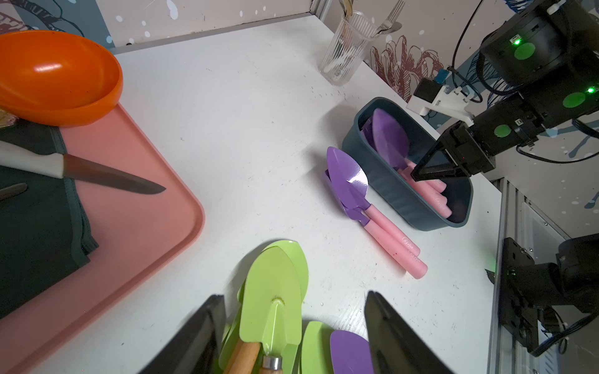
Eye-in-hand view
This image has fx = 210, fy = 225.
**Ignoring left-right and up-down, how far ahead of the fingers along the gripper's pointing direction is the knife near 106,176?**
15.1cm

**Is the knife near 106,176 to the gripper's left or to its right?**
left

